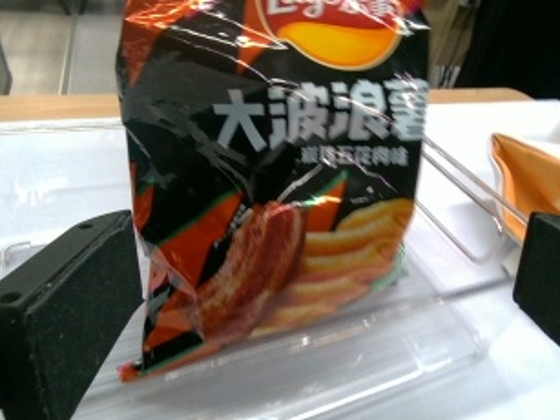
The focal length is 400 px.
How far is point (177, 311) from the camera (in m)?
0.163
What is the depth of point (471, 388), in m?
0.212
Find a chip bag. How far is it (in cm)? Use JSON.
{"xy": [272, 174], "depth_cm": 15.0}
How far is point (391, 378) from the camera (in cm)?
20.9
